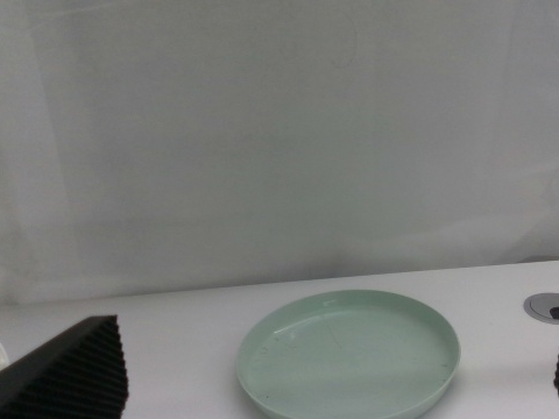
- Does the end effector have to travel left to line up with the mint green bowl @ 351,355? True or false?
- false
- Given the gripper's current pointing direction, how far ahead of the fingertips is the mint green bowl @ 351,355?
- 0.29 m
